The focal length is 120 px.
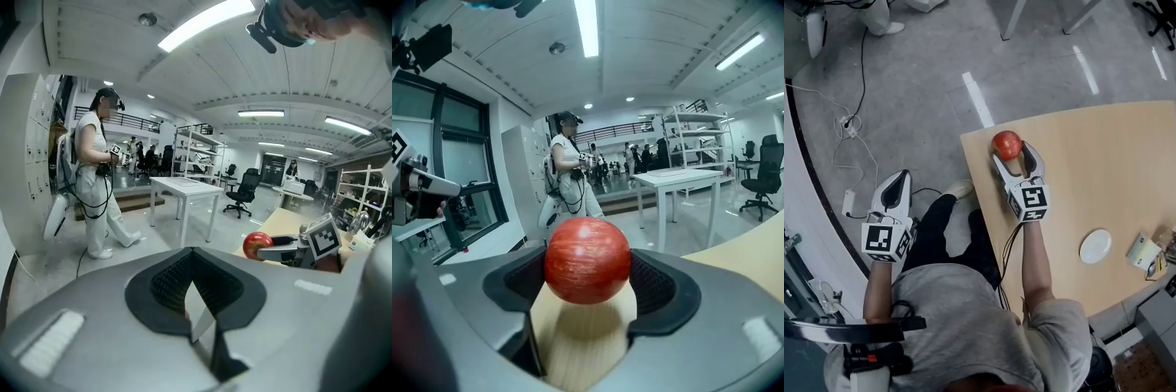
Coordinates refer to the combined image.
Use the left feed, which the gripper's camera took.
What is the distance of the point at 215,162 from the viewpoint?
4.40 metres

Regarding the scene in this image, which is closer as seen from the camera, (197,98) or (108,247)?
(108,247)

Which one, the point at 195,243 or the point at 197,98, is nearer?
the point at 195,243

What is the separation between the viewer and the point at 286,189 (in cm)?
217.1

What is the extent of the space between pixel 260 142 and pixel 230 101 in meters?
3.11

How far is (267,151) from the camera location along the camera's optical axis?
16.386 feet

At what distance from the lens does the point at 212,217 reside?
4.695 feet

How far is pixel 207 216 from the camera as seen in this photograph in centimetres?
227.8

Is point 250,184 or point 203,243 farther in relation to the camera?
point 250,184

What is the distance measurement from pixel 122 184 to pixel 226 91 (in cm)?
338.6

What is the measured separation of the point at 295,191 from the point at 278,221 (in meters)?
2.15

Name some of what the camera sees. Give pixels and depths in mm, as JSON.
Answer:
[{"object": "white table", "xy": [184, 188], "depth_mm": 1132}]

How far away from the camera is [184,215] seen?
1032 millimetres

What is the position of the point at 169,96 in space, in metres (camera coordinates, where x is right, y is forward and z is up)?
(-0.675, 2.367, 2.562)

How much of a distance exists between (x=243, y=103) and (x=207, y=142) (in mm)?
1897

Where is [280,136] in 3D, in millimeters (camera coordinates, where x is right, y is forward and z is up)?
(3561, 3912, 2473)

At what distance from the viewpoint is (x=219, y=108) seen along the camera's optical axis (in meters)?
3.03

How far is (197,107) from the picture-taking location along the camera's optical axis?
2.98 metres
